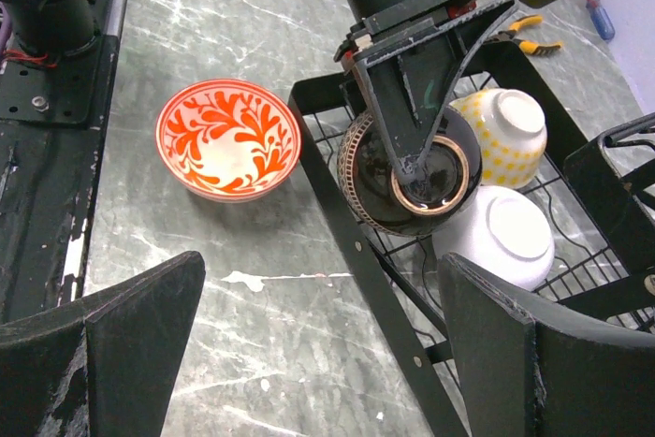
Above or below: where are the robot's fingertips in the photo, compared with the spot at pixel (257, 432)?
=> above
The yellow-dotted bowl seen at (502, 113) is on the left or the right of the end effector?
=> right
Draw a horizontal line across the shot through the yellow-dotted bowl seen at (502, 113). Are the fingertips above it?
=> no
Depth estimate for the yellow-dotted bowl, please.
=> approx. 39.3cm
